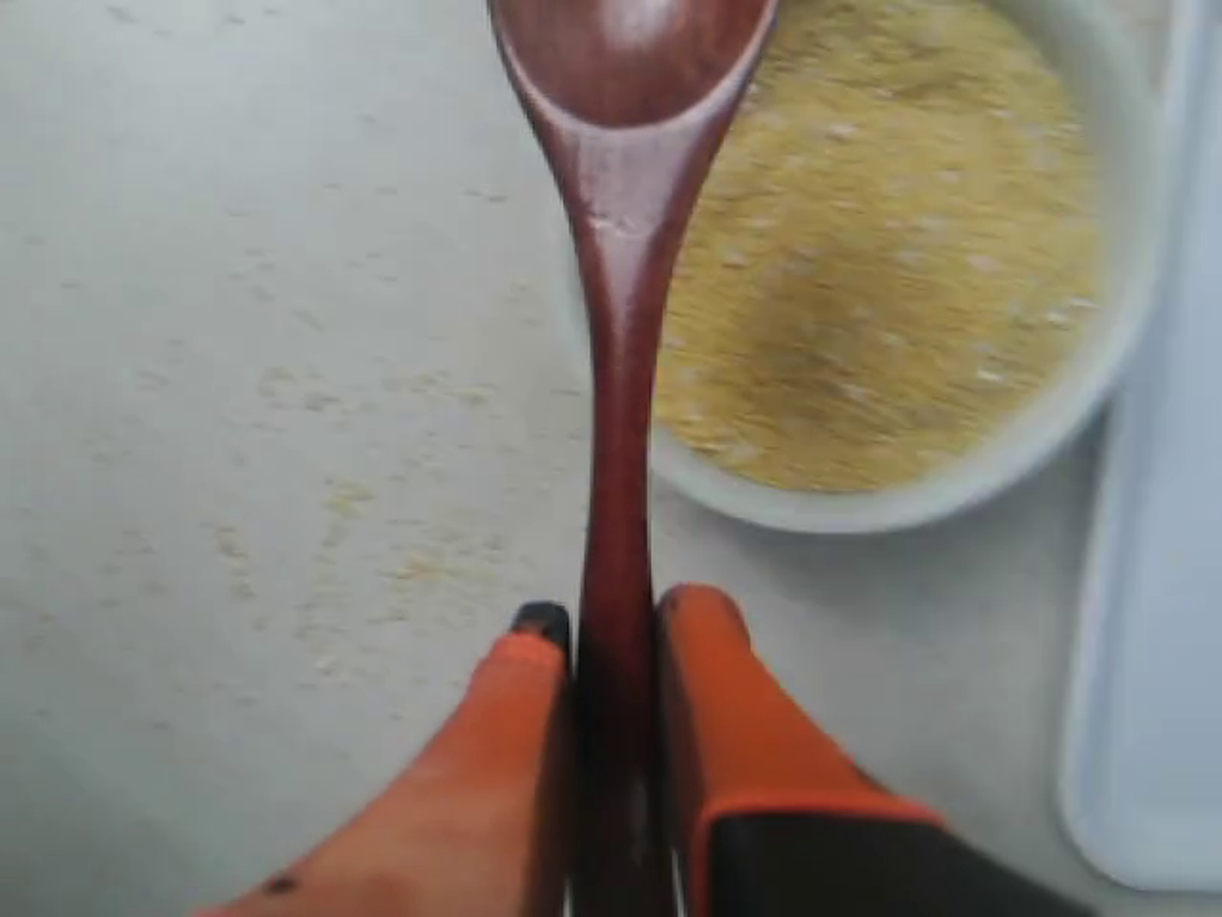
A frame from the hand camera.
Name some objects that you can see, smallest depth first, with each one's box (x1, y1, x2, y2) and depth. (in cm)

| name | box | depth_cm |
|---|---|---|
| white bowl | [554, 0, 1167, 533] | 19.6 |
| yellow grain | [655, 0, 1098, 491] | 19.9 |
| white plastic tray | [1060, 0, 1222, 892] | 25.9 |

